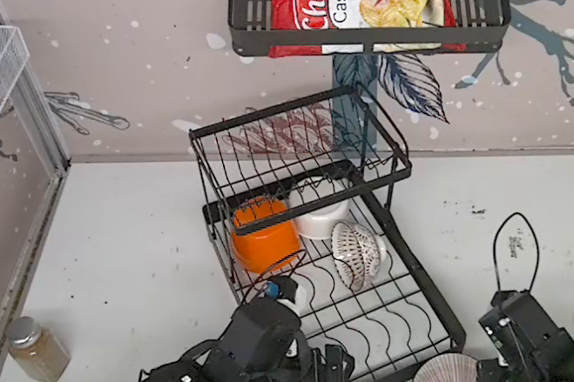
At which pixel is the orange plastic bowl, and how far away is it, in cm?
(265, 236), 99.3 cm
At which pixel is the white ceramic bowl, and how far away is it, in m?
(324, 222), 1.049 m
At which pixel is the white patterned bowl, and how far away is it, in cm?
(361, 252), 95.2 cm
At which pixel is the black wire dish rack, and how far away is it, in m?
(295, 209), 0.825 m
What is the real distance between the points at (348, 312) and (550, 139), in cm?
57.6
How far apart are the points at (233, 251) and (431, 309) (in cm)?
33.2
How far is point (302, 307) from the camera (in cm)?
76.3
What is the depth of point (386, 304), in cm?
99.4
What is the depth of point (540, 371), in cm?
66.0
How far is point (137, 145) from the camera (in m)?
1.237
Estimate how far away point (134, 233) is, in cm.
112.3
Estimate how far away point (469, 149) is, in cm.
127.0
